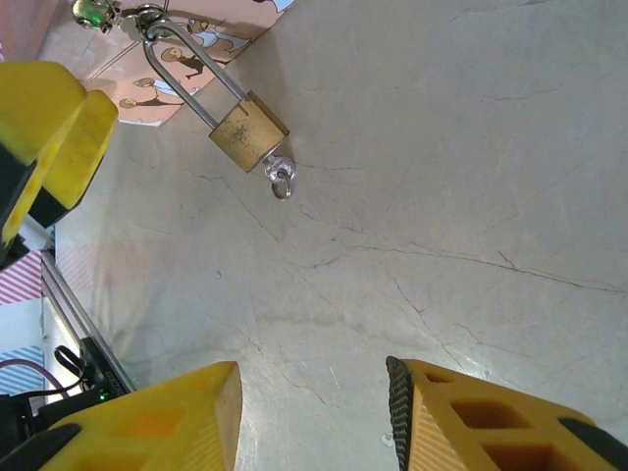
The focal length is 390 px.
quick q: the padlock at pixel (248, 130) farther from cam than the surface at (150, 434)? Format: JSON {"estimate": true}
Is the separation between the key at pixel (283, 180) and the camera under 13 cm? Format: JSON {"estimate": false}
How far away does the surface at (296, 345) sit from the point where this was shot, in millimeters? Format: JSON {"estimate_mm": 200}
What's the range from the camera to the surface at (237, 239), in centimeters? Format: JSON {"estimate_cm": 22.8}
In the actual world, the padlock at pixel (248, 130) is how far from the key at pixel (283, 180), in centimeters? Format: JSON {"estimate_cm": 3.2}
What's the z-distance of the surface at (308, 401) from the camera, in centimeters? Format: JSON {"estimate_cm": 19.8}
